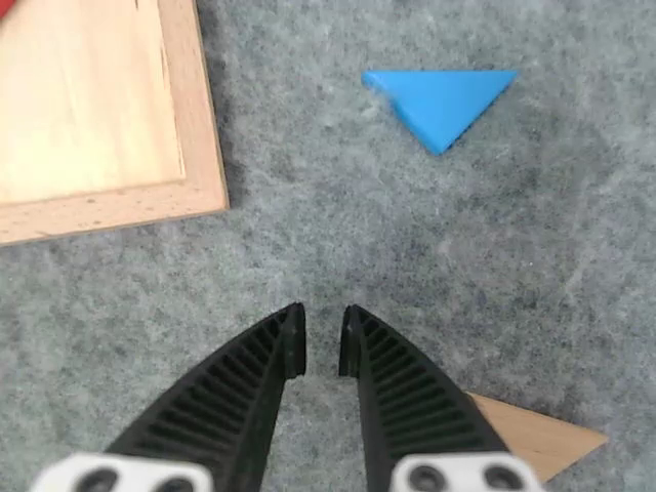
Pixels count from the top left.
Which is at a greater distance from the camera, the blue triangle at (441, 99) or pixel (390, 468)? My answer is the blue triangle at (441, 99).
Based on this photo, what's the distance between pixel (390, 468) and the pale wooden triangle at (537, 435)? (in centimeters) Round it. Just about 9 centimeters.
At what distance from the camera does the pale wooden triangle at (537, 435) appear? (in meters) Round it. About 0.15 meters.
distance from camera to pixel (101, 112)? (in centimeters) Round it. Approximately 14 centimeters.
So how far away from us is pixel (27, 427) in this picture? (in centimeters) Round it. That's 13 centimeters.
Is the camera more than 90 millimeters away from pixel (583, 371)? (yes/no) Yes
